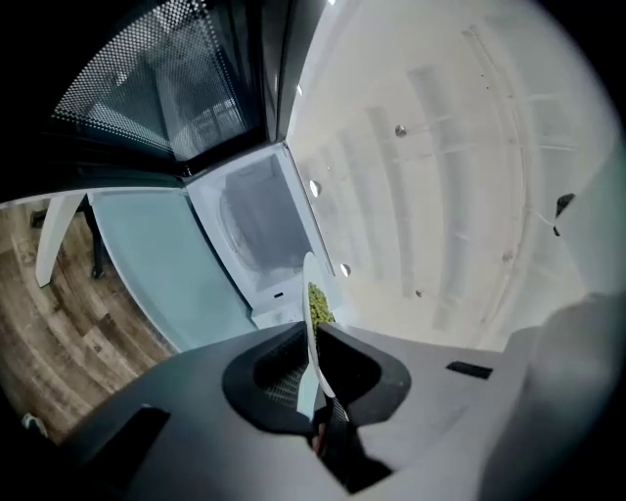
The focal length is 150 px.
- From the viewpoint of this shot, is pixel 298,272 under 80 centimeters away?
- yes
- Is pixel 246,311 more in the foreground than pixel 212,284?
- no
- distance camera pixel 213,201
Answer in centimeters.
- approx. 30.1 centimeters
- Pixel 244,265 closer than pixel 289,156?
- no
- What distance is pixel 175,277 from the camera at (centimeters)?
- approx. 17.9 centimeters
- Find the real distance, not the image one, between pixel 212,284 and pixel 289,156. Answer in centimeters.
- approx. 31.3 centimeters
